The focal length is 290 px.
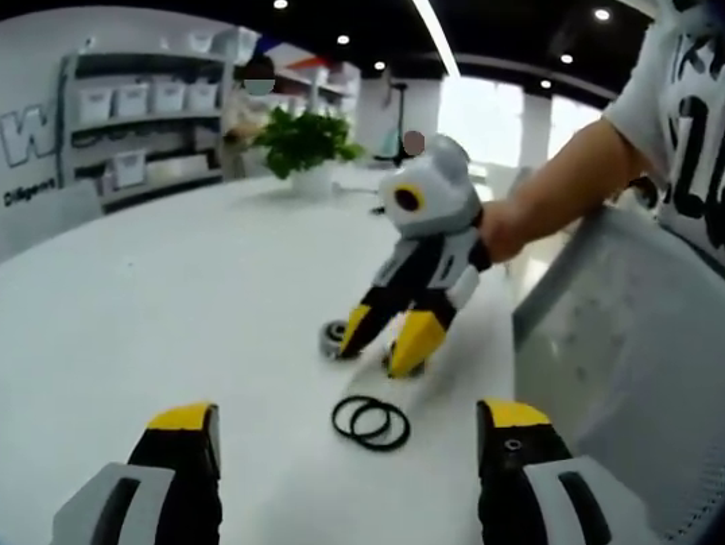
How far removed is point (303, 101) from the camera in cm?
328.6

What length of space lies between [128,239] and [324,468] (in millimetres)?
663

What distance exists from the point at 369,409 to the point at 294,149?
79.6 cm

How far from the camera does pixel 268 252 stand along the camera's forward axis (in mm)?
476

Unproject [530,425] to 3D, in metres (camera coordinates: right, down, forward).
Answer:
(0.061, 0.055, 0.080)

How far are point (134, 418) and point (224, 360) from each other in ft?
0.35

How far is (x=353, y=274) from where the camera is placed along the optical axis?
0.42 m

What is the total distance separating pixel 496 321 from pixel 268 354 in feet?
0.89

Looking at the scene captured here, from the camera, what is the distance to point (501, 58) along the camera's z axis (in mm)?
3130

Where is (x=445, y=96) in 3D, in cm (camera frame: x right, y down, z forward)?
(155.2, -318.4, 435.9)

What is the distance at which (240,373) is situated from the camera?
0.747ft

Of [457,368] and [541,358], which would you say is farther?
[541,358]

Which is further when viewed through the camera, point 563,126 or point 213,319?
point 563,126

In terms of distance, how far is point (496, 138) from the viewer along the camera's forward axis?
14.014 feet

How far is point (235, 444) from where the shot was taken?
6.42 inches

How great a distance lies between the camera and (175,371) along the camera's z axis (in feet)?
0.70

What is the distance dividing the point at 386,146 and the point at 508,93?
3.72 metres

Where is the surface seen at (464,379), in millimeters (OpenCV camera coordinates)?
(96, 99, 243)

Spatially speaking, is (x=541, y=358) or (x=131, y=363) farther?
(x=541, y=358)

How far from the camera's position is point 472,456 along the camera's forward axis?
6.63 inches

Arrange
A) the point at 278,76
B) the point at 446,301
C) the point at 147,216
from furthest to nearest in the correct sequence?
the point at 278,76 > the point at 147,216 > the point at 446,301

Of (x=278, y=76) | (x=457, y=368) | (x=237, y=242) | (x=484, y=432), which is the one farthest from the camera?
(x=278, y=76)

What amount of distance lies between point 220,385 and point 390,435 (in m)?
0.15
